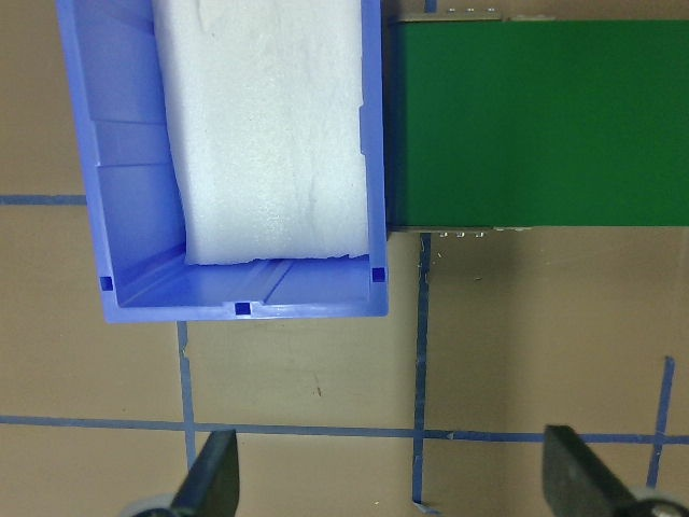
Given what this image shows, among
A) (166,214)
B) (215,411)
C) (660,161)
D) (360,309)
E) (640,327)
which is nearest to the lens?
(360,309)

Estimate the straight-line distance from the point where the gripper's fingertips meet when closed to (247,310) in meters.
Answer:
0.20

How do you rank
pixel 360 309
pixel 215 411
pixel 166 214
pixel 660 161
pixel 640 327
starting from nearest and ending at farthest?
pixel 360 309, pixel 660 161, pixel 166 214, pixel 640 327, pixel 215 411

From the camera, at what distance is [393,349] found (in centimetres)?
49.0

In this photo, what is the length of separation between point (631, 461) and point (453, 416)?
186 millimetres

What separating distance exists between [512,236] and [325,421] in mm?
261

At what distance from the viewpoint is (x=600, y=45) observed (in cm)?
36.1

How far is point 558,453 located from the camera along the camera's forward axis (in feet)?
0.44

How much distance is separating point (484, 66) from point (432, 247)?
16.5 centimetres

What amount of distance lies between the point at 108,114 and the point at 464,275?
0.32 m

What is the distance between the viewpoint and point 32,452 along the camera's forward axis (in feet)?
1.77

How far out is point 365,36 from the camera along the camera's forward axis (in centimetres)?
29.9

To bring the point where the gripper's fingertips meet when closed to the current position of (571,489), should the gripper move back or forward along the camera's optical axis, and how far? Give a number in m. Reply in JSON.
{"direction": "back", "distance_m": 0.034}

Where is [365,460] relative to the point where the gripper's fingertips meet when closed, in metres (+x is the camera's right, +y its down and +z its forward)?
(0.006, 0.150, 0.358)

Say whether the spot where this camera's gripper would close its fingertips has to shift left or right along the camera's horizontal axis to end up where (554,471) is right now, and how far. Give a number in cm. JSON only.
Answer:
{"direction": "right", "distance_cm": 4.4}

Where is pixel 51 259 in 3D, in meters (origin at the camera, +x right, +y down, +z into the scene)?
(-0.290, -0.001, 0.488)

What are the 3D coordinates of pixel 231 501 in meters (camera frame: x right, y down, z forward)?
(-0.032, 0.067, 0.140)

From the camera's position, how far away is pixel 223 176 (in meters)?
0.43

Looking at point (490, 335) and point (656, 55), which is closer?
point (656, 55)

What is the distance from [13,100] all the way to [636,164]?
537 millimetres

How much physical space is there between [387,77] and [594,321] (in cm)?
30.1

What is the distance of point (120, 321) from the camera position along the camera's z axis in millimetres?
351

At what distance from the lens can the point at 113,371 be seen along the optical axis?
1.678ft

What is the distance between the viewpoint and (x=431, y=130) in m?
0.38

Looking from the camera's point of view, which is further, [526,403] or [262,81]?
[526,403]

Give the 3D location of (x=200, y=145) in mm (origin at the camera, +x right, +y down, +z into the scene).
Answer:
(-125, -97, 424)
